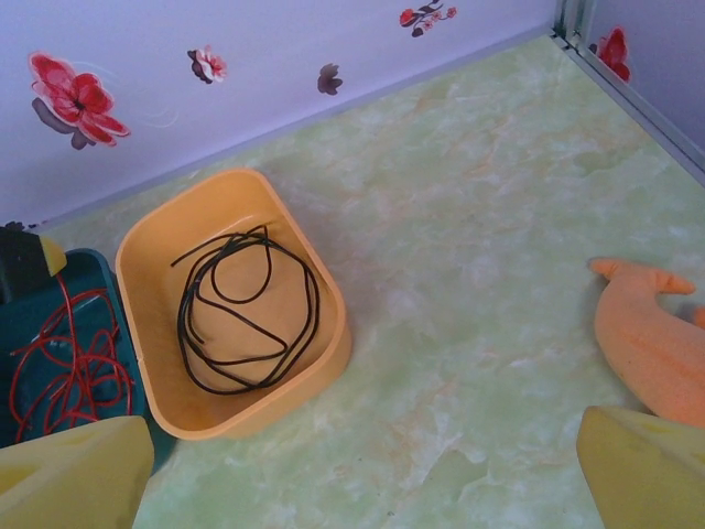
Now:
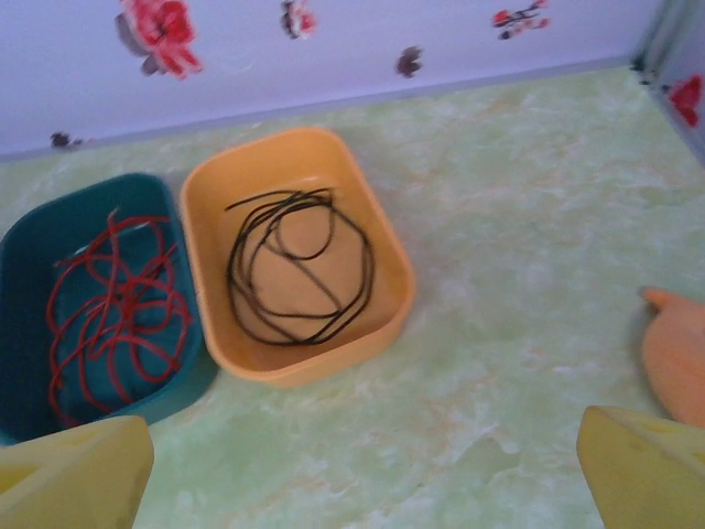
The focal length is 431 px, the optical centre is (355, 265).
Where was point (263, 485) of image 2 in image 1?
out of view
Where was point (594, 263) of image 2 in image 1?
[538, 245]
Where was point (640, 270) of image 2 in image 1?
[586, 242]
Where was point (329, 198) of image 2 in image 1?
[265, 234]
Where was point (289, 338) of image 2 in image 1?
[244, 385]
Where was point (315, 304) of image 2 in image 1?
[264, 345]
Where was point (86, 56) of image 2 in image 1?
[15, 145]
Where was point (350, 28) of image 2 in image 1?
[261, 61]
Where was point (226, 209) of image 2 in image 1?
[172, 265]
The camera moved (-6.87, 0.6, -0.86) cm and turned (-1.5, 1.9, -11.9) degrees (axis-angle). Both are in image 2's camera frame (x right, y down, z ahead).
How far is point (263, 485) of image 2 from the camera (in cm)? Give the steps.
Same point in image 1: out of view, so can't triangulate
Depth ≈ 32.1 cm
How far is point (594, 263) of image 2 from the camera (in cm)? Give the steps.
Same point in image 1: (538, 245)
Lens distortion: small
With the camera's turn undone = (538, 245) rotated by (1.5, -1.9, 11.9) degrees = (523, 270)
Shift in x = 523 − 594 = -71 px
Pixels from centre = 523 − 355 = 168 px
Depth = (focal length × move right − pixels from centre × move ahead) / shift = (431 × (-6.87) − 168 × (-0.86)) / (-71) = (-2960.97 − (-144.48)) / (-71) = -2816.49 / (-71) = 39.7 cm
